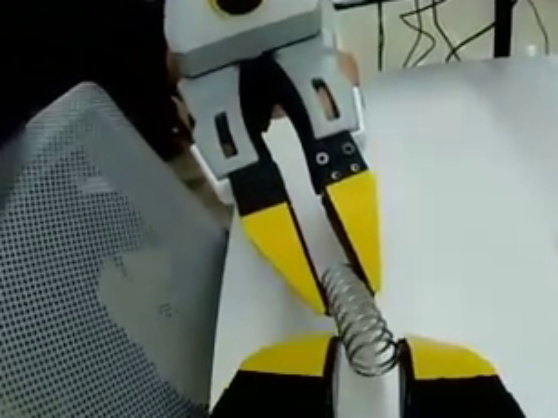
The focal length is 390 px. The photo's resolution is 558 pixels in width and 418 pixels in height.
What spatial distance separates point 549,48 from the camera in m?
2.16

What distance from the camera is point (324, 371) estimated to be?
9.0 cm

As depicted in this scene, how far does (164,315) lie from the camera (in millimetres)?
257

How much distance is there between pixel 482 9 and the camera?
3019 mm

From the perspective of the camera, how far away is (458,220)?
0.28 metres

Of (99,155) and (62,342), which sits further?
(99,155)

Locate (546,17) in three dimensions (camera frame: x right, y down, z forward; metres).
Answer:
(2.488, -1.833, 2.692)

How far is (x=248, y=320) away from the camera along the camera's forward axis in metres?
0.26

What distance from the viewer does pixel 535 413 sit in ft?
0.52

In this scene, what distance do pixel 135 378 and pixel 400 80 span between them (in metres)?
0.46

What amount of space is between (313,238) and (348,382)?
0.12 m

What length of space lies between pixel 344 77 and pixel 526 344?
7.48 inches

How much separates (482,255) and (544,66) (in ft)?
1.30

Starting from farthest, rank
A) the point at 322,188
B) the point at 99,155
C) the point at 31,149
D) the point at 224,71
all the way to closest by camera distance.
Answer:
the point at 99,155 > the point at 31,149 > the point at 224,71 > the point at 322,188

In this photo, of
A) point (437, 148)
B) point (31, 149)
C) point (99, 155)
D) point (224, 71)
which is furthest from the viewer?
point (437, 148)

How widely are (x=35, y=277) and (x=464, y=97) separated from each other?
1.532 feet

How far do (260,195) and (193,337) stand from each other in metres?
0.16

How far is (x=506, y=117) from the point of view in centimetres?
36.7

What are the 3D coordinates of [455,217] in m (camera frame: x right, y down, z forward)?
(0.138, 0.008, 0.282)

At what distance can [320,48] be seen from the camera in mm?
184

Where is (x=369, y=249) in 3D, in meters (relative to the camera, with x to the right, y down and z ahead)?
(0.035, 0.016, 0.147)

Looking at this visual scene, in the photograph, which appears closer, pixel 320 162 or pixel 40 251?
pixel 320 162

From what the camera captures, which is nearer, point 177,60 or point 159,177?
point 177,60
